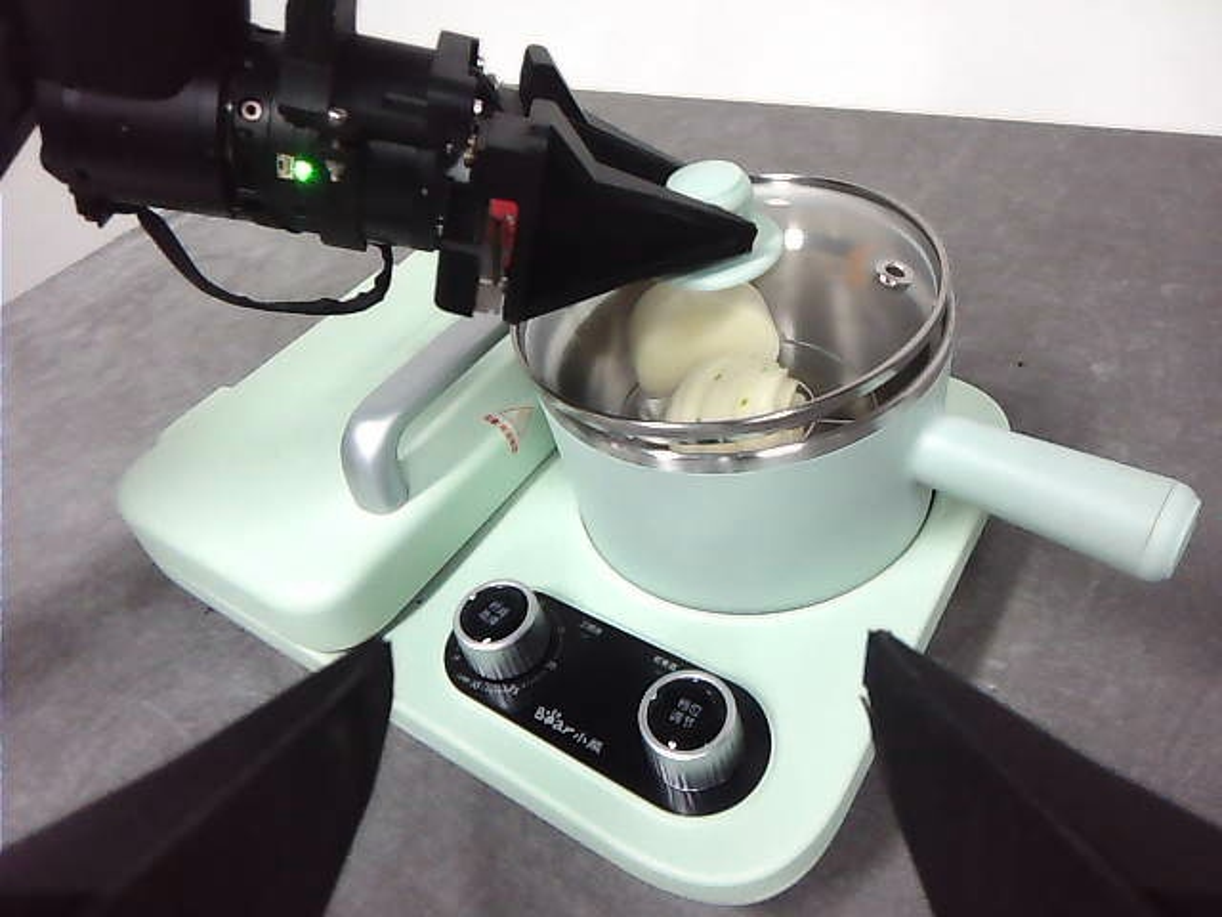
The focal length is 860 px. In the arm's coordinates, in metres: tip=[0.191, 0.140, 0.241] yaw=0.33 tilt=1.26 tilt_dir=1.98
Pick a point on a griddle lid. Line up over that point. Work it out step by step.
Griddle lid: at (287, 497)
Going straight down, the gripper lands: below the picture
Gap right in the picture ≈ -0.177 m
Gap up in the picture ≈ 0.200 m
Picture right, in the arm's axes = (cos(yaw), sin(yaw)) = (cos(0.33), sin(0.33)) = (0.946, 0.324)
Picture up, in the arm's axes = (-sin(yaw), cos(yaw)) = (-0.324, 0.946)
Move = gap right × picture right + gap up × picture up = -0.177 × (0.946, 0.324) + 0.200 × (-0.324, 0.946) = (-0.232, 0.132) m
Target = tip + move = (0.191, 0.140) + (-0.232, 0.132) = (-0.041, 0.272) m
Length of the move = √((-0.232)² + 0.132²) = 0.267 m
Lined up to begin with (within 0.02 m)? 0.267 ≥ 0.02, so no
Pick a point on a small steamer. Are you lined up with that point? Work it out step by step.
Small steamer: at (764, 507)
Going straight down, the gripper lands: below the picture
Gap right in the picture ≈ 0.023 m
Gap up in the picture ≈ 0.136 m
Picture right, in the arm's axes = (cos(yaw), sin(yaw)) = (cos(0.33), sin(0.33)) = (0.946, 0.324)
Picture up, in the arm's axes = (-sin(yaw), cos(yaw)) = (-0.324, 0.946)
Move = gap right × picture right + gap up × picture up = 0.023 × (0.946, 0.324) + 0.136 × (-0.324, 0.946) = (-0.022, 0.136) m
Target = tip + move = (0.191, 0.140) + (-0.022, 0.136) = (0.169, 0.276) m
Length of the move = √((-0.022)² + 0.136²) = 0.138 m
Lined up (within 0.02 m)? 0.138 ≥ 0.02, so no
